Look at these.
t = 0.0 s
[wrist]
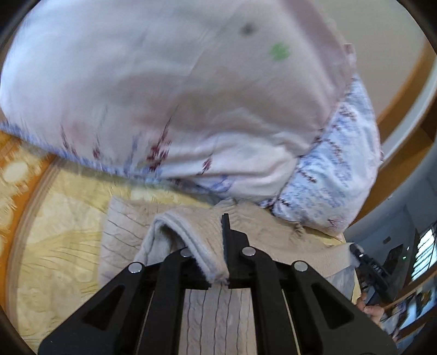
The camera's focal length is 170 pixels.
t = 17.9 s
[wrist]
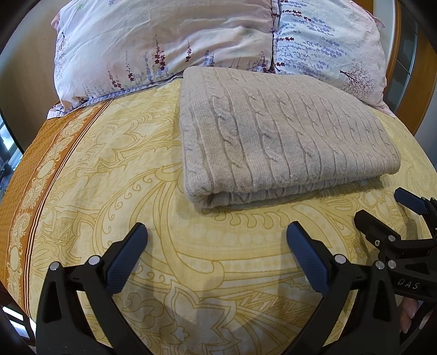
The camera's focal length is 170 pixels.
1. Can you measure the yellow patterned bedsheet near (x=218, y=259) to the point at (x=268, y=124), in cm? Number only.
10.1
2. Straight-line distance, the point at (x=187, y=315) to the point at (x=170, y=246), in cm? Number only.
4.9
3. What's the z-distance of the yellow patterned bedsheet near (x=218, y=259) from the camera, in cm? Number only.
10.2
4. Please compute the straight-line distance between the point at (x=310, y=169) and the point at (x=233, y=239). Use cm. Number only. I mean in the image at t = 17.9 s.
7.4
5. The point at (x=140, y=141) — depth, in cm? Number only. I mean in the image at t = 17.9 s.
17.6
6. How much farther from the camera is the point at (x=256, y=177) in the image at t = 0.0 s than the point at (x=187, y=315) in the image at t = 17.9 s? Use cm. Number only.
14.3
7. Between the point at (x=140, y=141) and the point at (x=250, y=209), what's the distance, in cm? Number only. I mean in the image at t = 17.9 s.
14.0
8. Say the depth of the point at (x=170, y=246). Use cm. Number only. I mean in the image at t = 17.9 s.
10.7
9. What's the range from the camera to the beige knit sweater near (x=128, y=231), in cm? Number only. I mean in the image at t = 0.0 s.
12.7
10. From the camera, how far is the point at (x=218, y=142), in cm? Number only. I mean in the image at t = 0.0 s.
18.0
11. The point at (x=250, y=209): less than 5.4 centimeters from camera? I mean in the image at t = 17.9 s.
No
